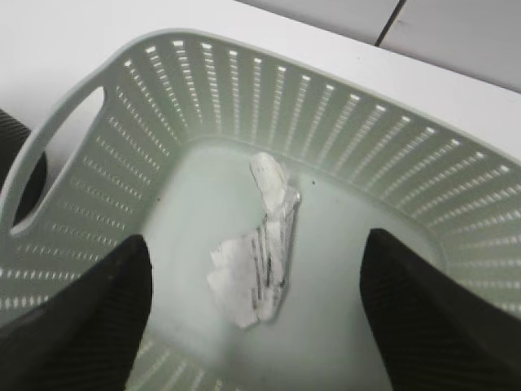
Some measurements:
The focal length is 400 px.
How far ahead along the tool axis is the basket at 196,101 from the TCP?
about 11.7 cm

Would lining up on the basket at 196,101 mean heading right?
no

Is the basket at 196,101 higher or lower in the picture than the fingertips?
higher

